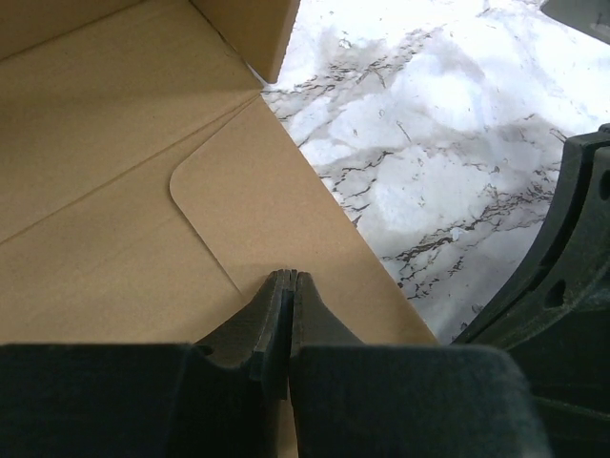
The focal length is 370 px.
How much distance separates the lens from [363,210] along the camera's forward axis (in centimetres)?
17.3

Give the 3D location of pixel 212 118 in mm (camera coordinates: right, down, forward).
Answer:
(-41, -49, 160)

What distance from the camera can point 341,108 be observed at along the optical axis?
180mm

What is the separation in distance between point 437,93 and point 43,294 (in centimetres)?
19.9

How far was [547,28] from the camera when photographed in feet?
0.74

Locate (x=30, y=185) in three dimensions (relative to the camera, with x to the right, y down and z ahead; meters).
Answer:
(-0.103, -0.018, 0.137)

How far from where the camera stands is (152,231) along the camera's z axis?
14.5cm

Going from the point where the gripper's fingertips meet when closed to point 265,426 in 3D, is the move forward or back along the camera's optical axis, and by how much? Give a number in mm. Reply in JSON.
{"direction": "back", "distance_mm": 82}

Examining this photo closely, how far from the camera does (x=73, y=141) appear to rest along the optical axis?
14.4cm

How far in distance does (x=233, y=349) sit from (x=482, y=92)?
19.9 cm

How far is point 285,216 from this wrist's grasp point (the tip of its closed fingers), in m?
0.03

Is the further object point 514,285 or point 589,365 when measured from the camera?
point 514,285

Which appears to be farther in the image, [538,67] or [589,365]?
[538,67]

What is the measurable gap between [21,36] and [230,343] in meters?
0.15

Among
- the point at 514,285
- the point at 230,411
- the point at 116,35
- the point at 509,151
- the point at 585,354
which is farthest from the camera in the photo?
the point at 509,151

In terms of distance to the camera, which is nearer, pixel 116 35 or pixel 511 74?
pixel 116 35

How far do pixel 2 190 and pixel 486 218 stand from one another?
0.693 ft

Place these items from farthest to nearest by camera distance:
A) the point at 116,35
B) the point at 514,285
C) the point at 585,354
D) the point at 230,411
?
the point at 116,35 → the point at 514,285 → the point at 585,354 → the point at 230,411

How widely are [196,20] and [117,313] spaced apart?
0.13m

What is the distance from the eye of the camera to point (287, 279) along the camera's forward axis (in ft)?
0.44

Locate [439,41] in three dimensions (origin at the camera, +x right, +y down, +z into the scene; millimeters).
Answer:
(72, -105, 203)

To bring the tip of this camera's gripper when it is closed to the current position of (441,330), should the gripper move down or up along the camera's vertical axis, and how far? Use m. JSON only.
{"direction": "down", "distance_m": 0.026}

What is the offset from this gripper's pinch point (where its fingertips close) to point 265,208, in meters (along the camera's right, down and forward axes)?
(-0.011, -0.030, 0.010)

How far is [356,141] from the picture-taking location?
7.04 inches

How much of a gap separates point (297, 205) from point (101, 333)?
0.09m

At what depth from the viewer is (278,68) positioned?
159 mm

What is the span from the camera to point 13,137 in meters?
0.14
